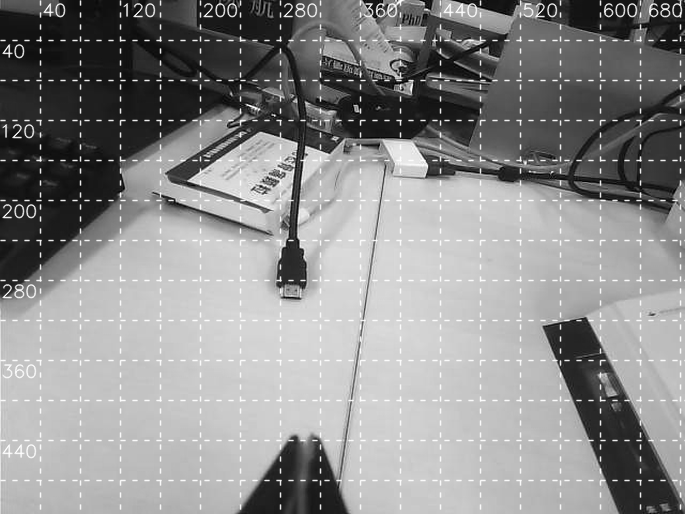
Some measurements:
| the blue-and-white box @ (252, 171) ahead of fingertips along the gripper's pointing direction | 34.6 centimeters |
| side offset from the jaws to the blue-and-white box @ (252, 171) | Left by 8.2 centimeters |
